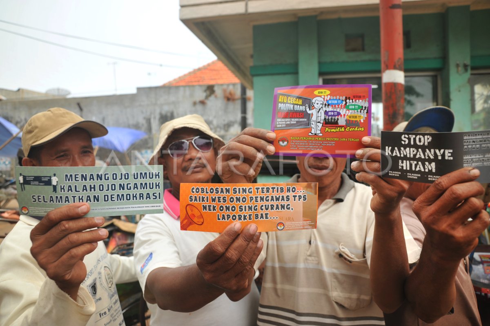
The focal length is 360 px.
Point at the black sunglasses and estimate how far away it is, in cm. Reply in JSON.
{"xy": [184, 146], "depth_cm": 101.3}
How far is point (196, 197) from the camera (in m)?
0.717
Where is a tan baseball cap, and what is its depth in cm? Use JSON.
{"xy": [55, 127], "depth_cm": 86.7}
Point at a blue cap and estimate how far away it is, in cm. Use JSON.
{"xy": [432, 119], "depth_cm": 102.8}
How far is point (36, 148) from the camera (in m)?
0.876
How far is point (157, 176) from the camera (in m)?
0.719
